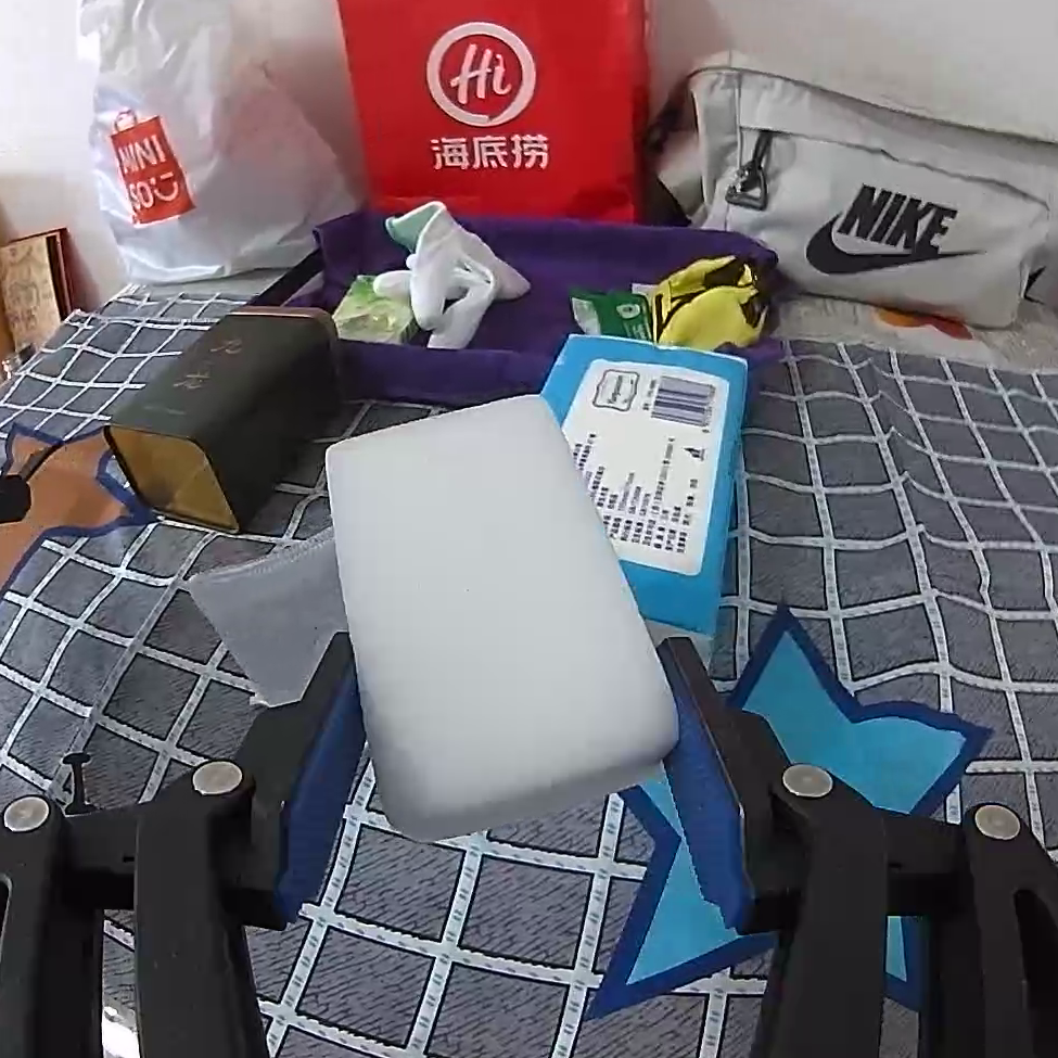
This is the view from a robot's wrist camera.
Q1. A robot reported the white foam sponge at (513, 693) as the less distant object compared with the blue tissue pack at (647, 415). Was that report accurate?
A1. yes

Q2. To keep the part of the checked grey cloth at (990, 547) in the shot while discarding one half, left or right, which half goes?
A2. left

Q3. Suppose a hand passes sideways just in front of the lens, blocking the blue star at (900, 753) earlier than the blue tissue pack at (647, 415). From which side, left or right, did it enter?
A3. right

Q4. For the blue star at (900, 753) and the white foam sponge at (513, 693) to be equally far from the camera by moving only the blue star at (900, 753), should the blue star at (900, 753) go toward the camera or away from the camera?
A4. toward the camera

